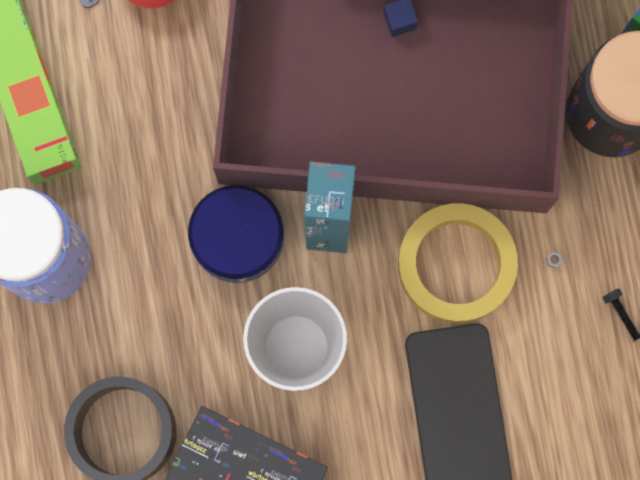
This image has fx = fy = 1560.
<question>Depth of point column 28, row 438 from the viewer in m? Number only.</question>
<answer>1.39</answer>
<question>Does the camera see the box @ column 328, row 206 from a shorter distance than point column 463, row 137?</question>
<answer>yes</answer>
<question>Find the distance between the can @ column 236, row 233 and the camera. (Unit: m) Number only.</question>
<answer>1.38</answer>
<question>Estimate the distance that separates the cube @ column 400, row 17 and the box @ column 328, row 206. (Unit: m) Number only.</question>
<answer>0.26</answer>
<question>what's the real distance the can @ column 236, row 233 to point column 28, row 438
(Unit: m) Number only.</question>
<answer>0.26</answer>
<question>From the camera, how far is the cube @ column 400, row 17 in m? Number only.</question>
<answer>1.42</answer>
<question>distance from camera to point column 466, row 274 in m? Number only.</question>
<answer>1.41</answer>
